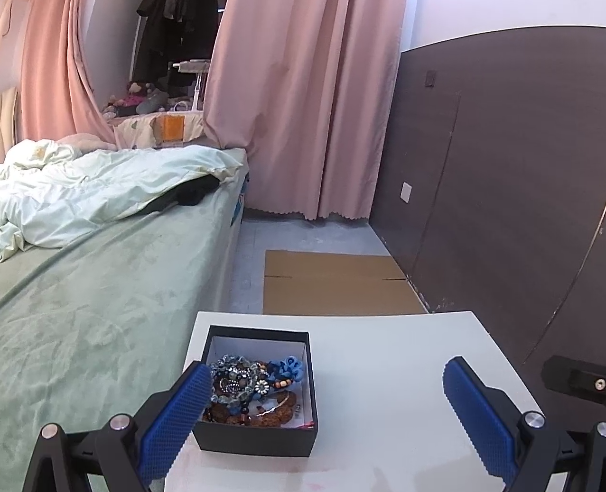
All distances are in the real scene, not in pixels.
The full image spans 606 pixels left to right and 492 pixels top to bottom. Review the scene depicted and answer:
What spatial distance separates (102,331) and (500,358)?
1.913ft

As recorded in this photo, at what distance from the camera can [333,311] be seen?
1.121 meters

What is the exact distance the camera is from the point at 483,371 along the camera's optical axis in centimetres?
32.0

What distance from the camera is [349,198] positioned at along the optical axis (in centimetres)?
179.3

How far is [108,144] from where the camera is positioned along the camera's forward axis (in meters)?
1.438

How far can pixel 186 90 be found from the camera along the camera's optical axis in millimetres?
2574

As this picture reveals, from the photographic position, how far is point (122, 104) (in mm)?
1817

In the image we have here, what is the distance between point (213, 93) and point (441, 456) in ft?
5.262

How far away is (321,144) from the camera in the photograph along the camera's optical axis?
159.2cm

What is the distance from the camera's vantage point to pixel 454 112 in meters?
1.010

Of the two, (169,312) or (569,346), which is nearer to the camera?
(169,312)

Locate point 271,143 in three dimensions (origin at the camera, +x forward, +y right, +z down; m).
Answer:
(1.607, -0.186, -0.590)

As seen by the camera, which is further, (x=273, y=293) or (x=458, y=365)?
(x=273, y=293)

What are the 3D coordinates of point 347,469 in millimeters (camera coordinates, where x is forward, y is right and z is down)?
(210, 37, 206)

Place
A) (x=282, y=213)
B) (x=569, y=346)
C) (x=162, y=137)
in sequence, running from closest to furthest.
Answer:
1. (x=569, y=346)
2. (x=162, y=137)
3. (x=282, y=213)

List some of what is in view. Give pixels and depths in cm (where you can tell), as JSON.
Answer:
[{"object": "white table", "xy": [399, 359], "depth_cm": 34.4}, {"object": "small black box", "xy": [259, 395], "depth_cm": 24.9}, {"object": "bed", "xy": [67, 322]}]

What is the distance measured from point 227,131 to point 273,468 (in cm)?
154.9

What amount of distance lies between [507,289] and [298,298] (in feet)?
2.588
